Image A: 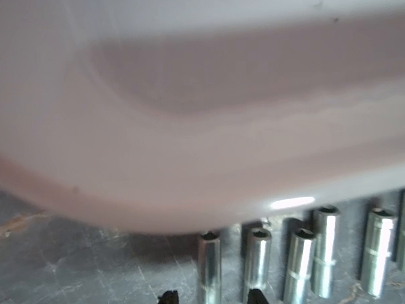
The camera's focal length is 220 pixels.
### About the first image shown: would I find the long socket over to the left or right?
Right

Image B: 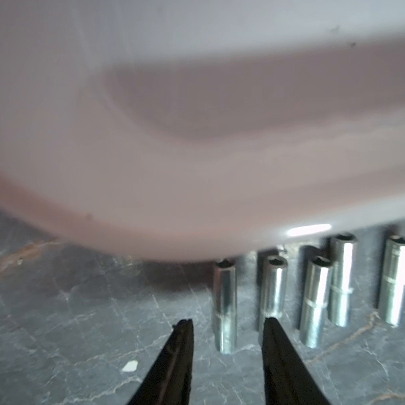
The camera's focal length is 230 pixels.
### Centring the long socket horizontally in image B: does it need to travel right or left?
Left

